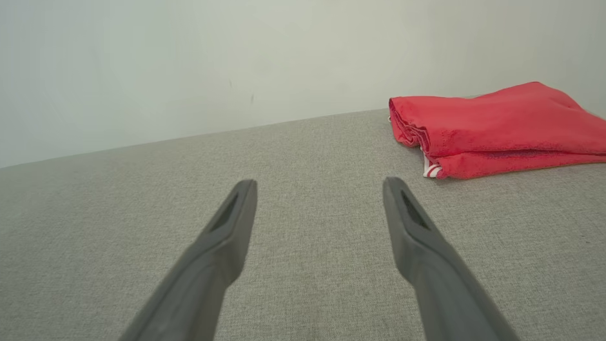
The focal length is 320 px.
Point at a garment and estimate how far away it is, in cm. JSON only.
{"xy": [521, 128], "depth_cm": 28.8}
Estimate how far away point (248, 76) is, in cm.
60.1
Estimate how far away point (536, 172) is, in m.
0.281
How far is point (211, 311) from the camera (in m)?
0.073
